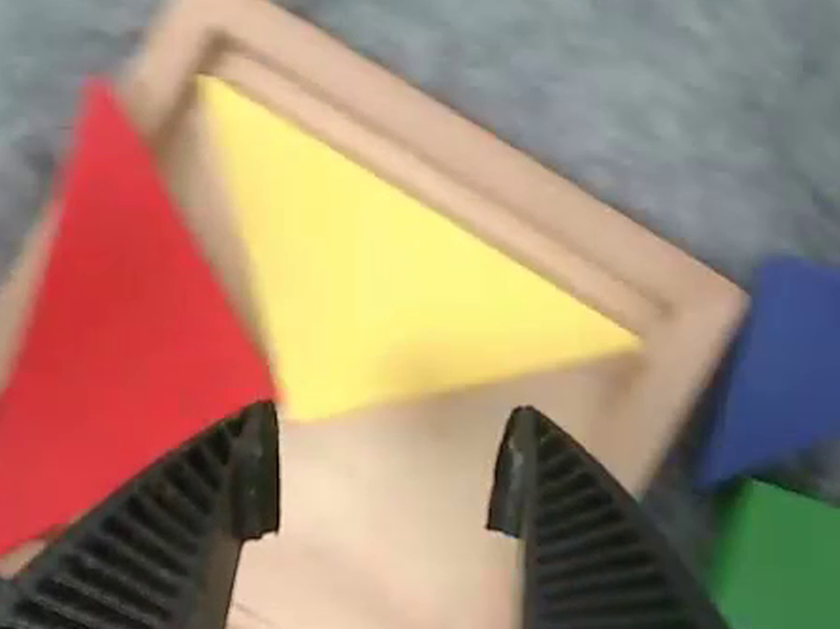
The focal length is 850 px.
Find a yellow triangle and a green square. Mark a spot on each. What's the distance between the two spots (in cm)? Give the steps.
Yellow triangle: pixel (375, 289), depth: about 17.1 cm
Green square: pixel (818, 588), depth: about 16.3 cm
Difference in the image plane: about 10.1 cm
Depth difference = 17.1 - 16.3 = 0.8 cm
Distance = sqrt(difference in the image plane^2 + depth difference^2) = sqrt(10.1^2 + 0.8^2) = 10.1 cm
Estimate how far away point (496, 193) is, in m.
0.167
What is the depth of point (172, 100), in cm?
17.2
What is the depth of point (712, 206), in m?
0.176
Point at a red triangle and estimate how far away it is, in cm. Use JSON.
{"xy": [112, 343], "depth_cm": 17.2}
